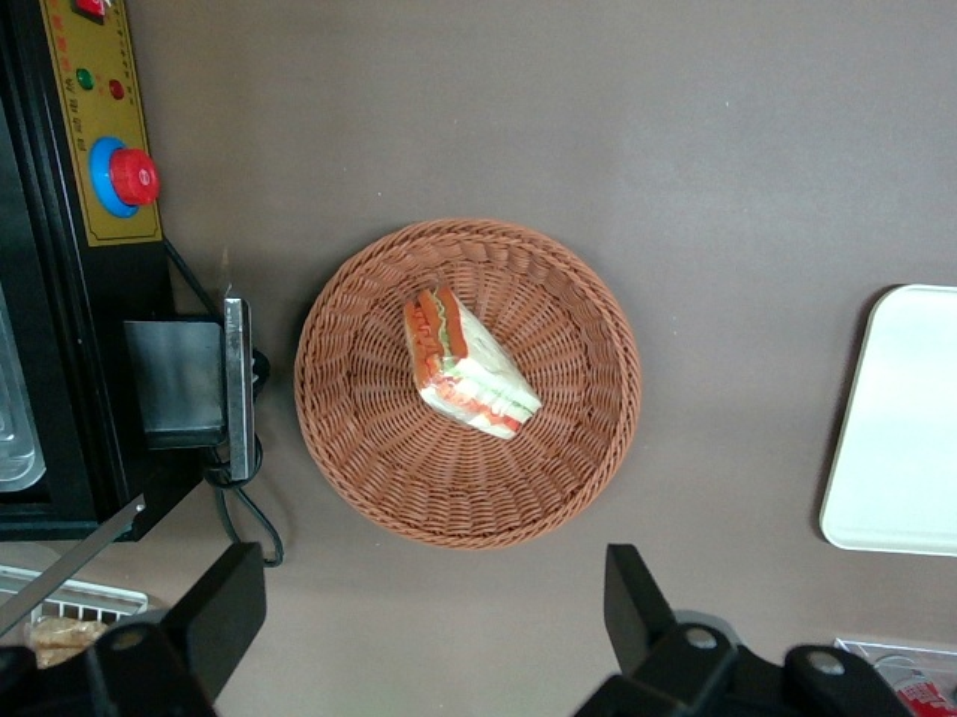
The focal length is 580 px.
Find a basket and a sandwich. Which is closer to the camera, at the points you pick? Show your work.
Basket: at (337, 450), depth ≈ 52.3 cm
Sandwich: at (467, 363), depth ≈ 40.4 cm
Depths: 40.4 < 52.3
Answer: sandwich
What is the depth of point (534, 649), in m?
0.62
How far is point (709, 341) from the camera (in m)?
0.53
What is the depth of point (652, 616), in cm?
11.4
